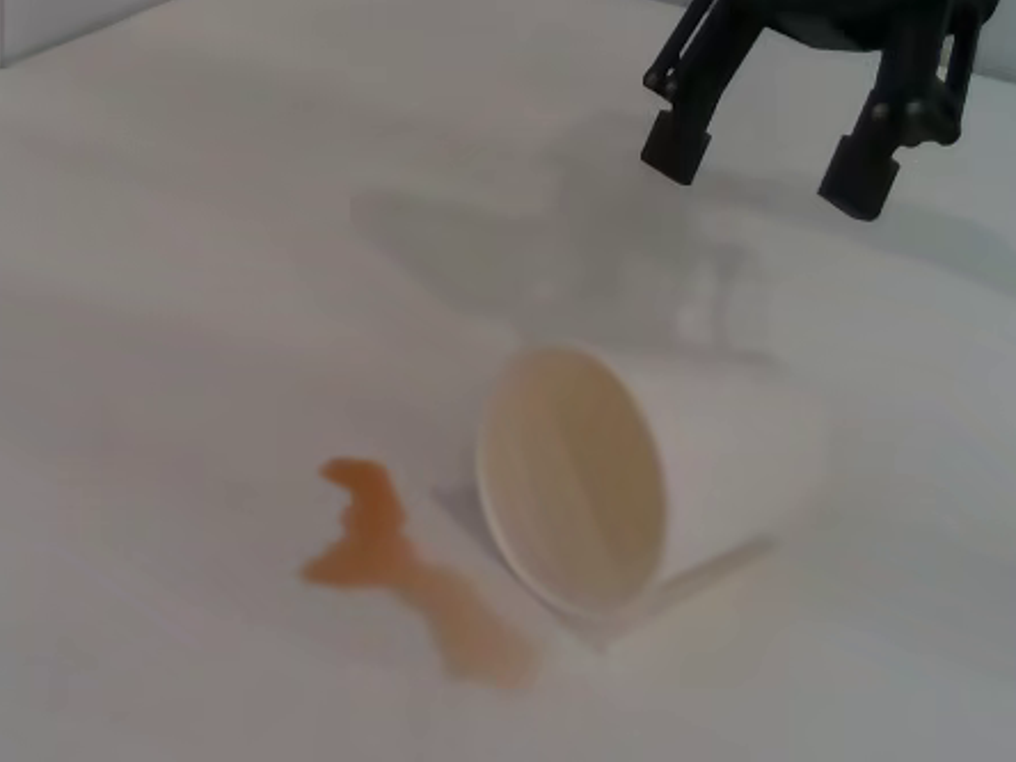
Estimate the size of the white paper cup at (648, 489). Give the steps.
Actual size ~ 10.2 cm
Edge pixels: (478, 471), (805, 506)
Size in pixels = sqrt((805 - 478)**2 + (506 - 471)**2) = 329 px
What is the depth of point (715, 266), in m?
0.578
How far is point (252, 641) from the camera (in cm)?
35.9
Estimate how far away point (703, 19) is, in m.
0.463
